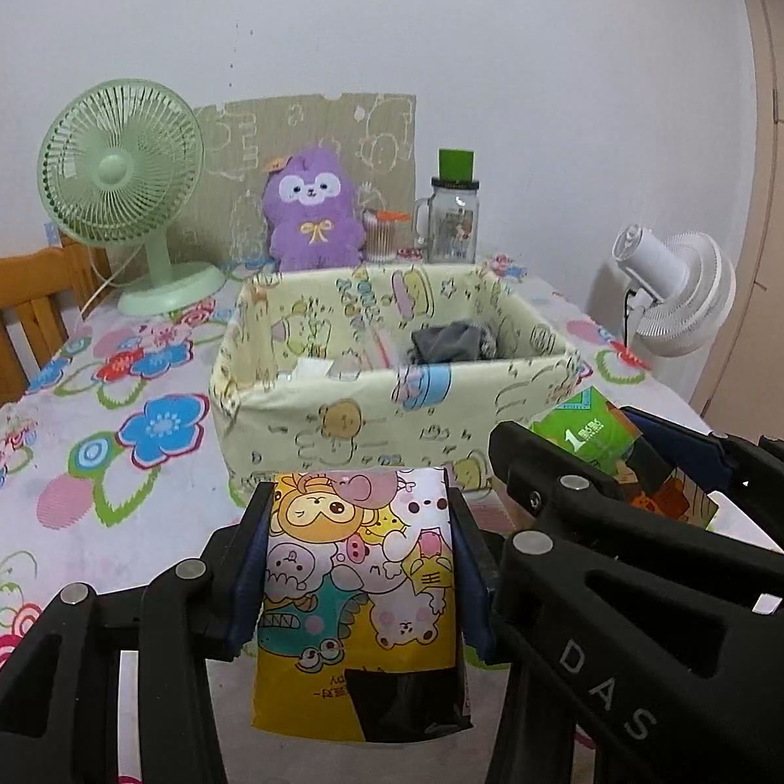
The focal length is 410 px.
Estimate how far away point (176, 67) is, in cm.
44.0
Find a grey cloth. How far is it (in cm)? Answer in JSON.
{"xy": [458, 341], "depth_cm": 25.6}
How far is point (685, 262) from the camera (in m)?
0.579
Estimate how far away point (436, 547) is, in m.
0.093
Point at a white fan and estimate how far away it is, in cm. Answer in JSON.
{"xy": [688, 278], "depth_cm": 56.7}
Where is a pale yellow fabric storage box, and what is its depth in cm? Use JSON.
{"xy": [415, 415], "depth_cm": 19.5}
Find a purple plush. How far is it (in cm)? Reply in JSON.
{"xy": [309, 201], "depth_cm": 52.6}
